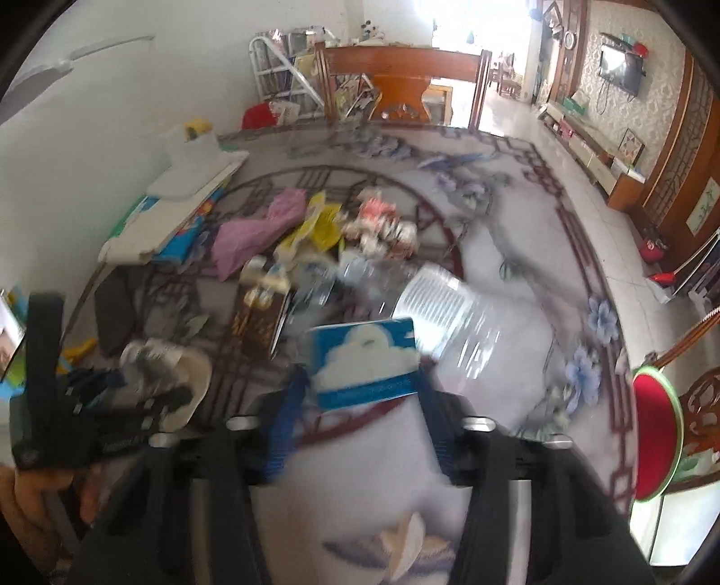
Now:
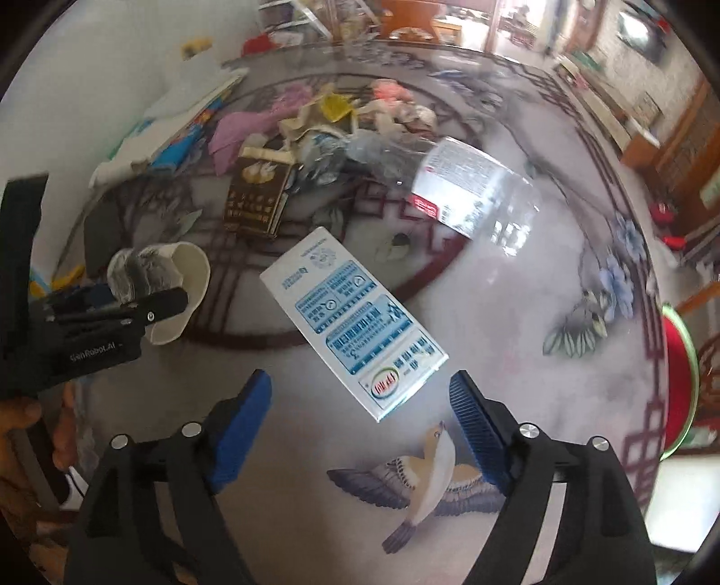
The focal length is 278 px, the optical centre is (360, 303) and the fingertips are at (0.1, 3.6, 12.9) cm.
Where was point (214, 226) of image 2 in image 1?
[220, 335]
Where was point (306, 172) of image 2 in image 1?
[300, 297]
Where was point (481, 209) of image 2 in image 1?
[448, 338]
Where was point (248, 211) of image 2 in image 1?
[251, 331]
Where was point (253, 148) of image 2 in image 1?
[252, 274]
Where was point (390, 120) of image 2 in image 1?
[375, 243]
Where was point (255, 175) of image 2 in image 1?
[255, 300]
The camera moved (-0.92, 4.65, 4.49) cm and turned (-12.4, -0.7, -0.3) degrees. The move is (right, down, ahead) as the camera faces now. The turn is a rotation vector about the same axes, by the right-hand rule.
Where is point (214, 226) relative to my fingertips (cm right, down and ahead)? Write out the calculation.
Same point in image 1: (220, 335)
Lens distortion: too large to triangulate
Depth ≈ 22.8 cm
Right of the camera ≈ -13.8 cm
Down from the camera ≈ -7.2 cm
From the fingertips = (right, down, depth) - fingertips = (-13.8, -7.2, 22.8) - (0.1, 3.6, 12.9) = (-13.9, -10.8, 9.9) cm
If I closed now, would that point be between the fingertips? no
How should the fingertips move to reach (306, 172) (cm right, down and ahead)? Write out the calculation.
Same point in image 1: (300, 297)
Lens distortion: too large to triangulate
Depth ≈ 20.6 cm
Right of the camera ≈ -4.5 cm
Down from the camera ≈ -10.7 cm
From the fingertips = (right, down, depth) - fingertips = (-4.5, -10.7, 20.6) - (0.1, 3.6, 12.9) = (-4.6, -14.3, 7.7) cm
If I closed now, would that point be between the fingertips? no
